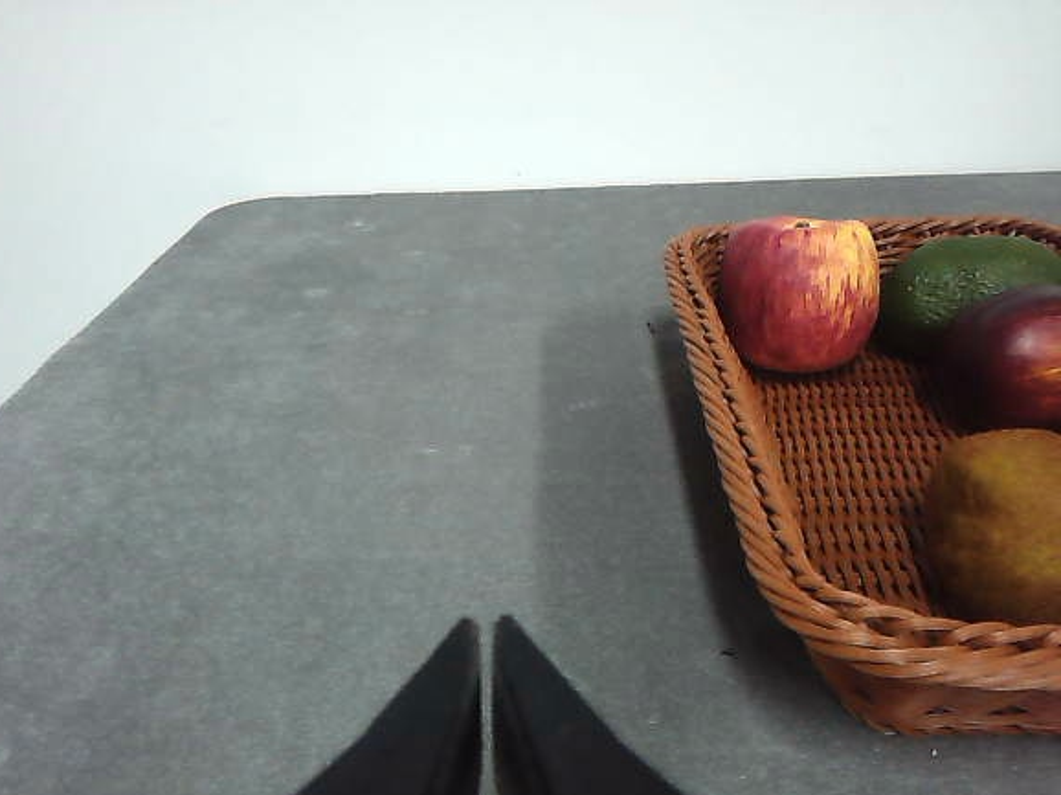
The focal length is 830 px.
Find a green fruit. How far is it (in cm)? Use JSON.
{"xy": [948, 274], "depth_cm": 37.0}
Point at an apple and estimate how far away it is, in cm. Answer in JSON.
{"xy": [801, 276], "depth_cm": 35.8}
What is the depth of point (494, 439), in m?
0.383
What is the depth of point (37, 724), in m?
0.259
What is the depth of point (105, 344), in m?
0.487
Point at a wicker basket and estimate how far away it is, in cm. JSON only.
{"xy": [826, 454], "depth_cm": 34.1}
